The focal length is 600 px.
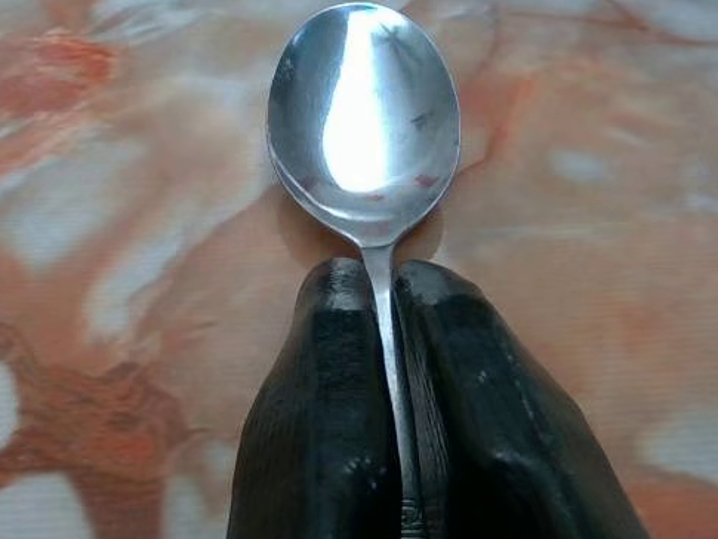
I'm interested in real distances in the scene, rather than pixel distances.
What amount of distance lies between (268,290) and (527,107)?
86 millimetres

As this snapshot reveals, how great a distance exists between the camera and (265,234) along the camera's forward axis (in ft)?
0.419

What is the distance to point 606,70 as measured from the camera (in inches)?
6.69

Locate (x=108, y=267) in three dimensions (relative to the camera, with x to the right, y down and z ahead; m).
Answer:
(-0.053, 0.000, 0.123)

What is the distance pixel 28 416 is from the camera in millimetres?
103

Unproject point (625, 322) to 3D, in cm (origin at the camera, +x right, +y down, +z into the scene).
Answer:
(5.0, 1.0, 11.8)

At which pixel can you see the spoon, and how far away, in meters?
[366,128], 0.130 meters

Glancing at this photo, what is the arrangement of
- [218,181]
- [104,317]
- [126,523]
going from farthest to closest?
[218,181] > [104,317] > [126,523]

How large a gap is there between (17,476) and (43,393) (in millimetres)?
15

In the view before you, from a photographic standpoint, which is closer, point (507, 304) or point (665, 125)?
point (507, 304)

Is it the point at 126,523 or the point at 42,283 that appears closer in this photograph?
the point at 126,523

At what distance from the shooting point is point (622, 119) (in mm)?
156

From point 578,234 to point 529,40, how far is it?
7.8cm

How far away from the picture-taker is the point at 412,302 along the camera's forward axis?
0.301 ft

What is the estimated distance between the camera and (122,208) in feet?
0.438

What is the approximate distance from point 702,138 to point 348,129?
8.9 cm

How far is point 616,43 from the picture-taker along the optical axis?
0.586 feet

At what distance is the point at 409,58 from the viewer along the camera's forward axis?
0.135m
